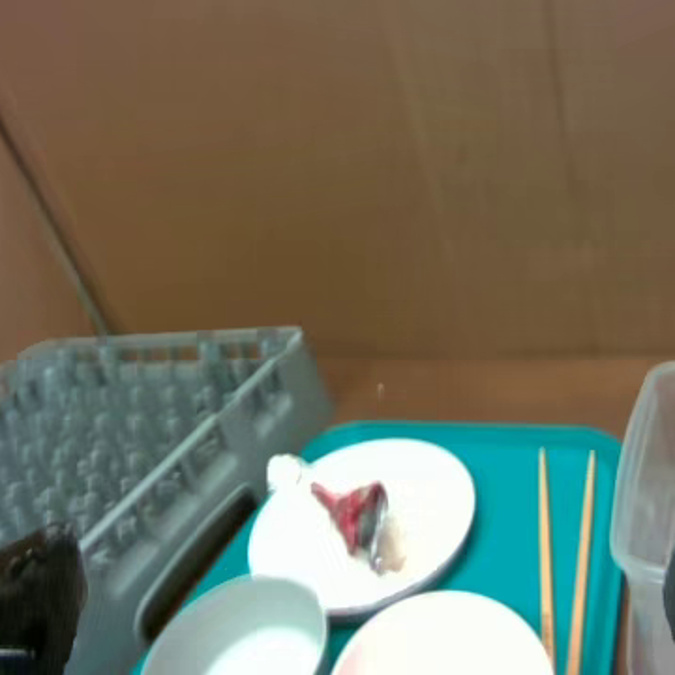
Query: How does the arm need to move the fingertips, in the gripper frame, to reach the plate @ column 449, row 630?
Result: 0.044 meters to the right; 0.231 meters down; 0.177 meters forward
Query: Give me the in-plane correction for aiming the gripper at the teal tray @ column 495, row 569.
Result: 0.085 meters to the right; 0.253 meters down
